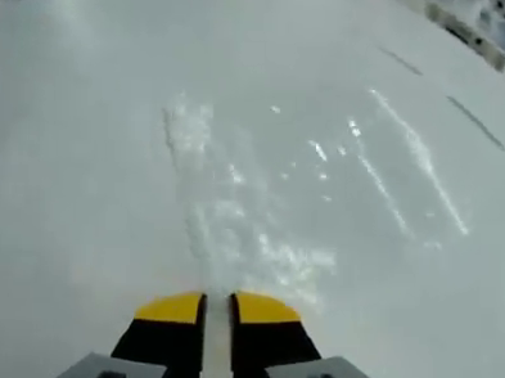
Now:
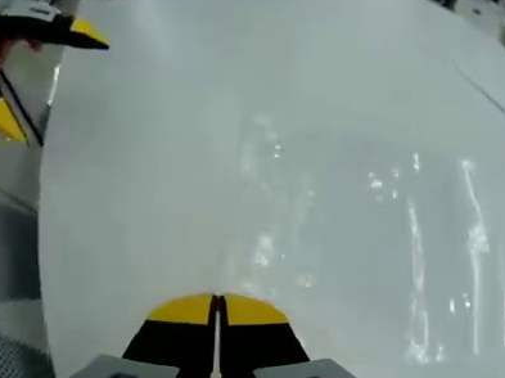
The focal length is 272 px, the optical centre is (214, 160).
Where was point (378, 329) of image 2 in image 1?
hidden
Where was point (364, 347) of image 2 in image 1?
hidden
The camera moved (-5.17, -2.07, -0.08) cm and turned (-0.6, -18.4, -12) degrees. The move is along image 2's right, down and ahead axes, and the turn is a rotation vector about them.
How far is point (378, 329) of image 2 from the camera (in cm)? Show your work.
Same point in image 1: hidden, so can't triangulate
Depth ≈ 11.0 cm
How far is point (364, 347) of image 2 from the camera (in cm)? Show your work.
Same point in image 1: hidden, so can't triangulate
Depth ≈ 10.5 cm
